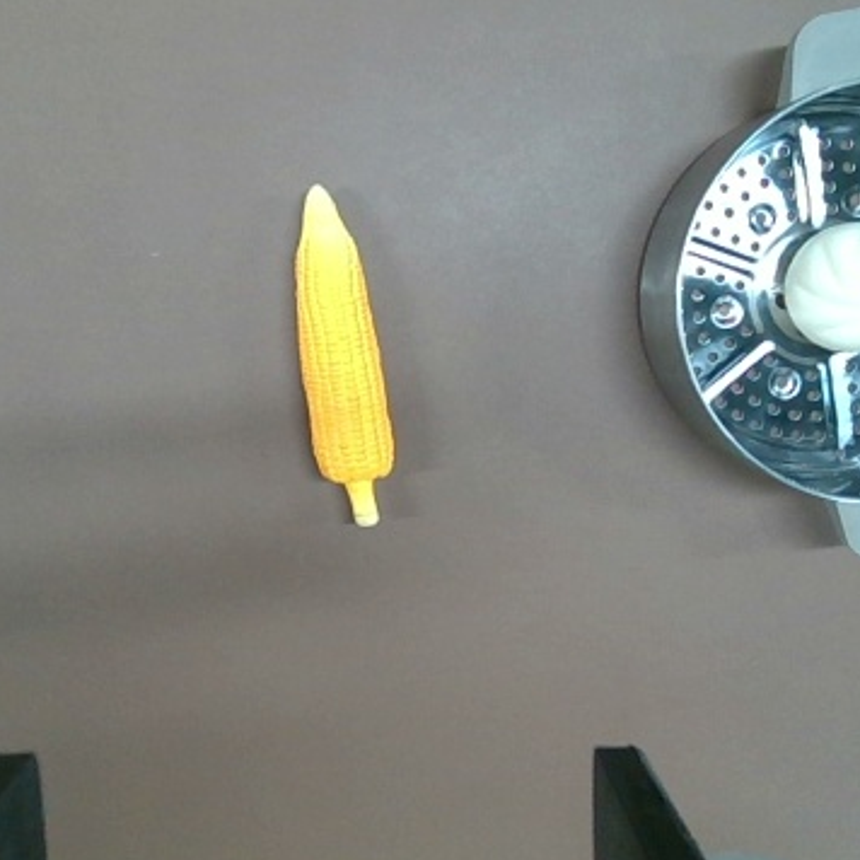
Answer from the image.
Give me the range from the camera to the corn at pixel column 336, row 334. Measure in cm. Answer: 55.6 centimeters
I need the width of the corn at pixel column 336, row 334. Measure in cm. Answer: 4.7 centimeters
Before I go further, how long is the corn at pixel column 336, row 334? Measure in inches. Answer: 8.2 inches
